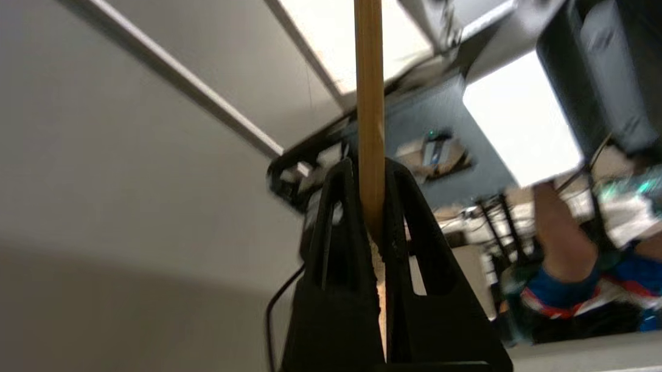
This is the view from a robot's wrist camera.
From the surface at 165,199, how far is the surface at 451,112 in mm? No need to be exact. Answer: approximately 275 millimeters
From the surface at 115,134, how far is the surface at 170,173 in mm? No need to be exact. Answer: approximately 66 millimeters
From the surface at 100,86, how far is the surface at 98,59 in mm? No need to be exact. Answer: approximately 26 millimeters
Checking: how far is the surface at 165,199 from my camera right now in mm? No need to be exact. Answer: approximately 386 millimeters
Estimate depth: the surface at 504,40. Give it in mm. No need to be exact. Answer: approximately 265 millimeters
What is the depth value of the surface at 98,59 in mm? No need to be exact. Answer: approximately 360 millimeters
